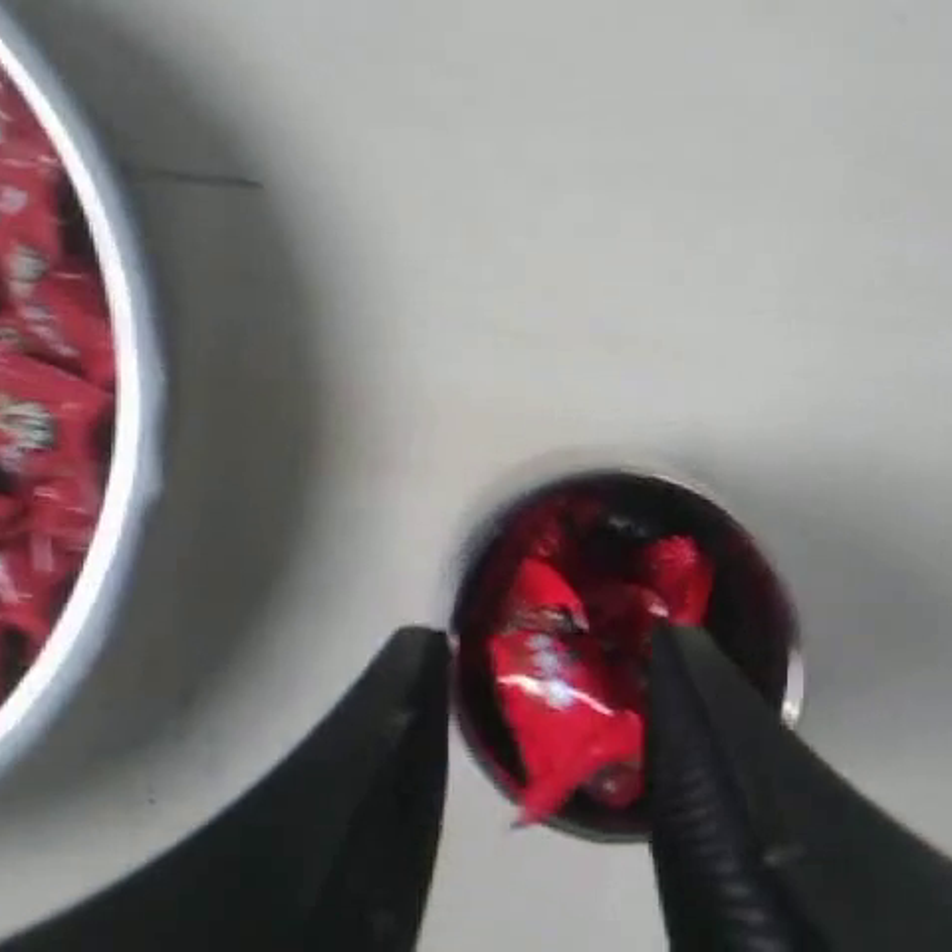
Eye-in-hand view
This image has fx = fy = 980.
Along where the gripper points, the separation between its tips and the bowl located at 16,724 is 0.076 m.
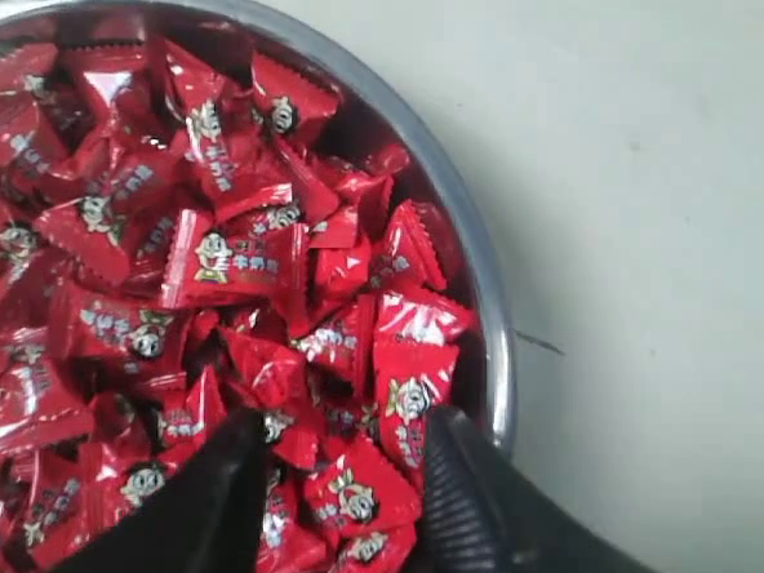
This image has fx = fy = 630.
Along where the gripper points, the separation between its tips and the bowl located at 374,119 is 0.092 m.
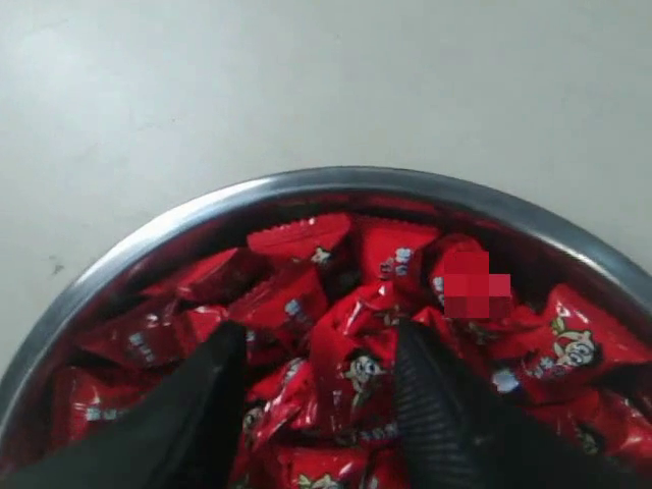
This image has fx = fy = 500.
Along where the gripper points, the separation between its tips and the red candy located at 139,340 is 0.035 m.
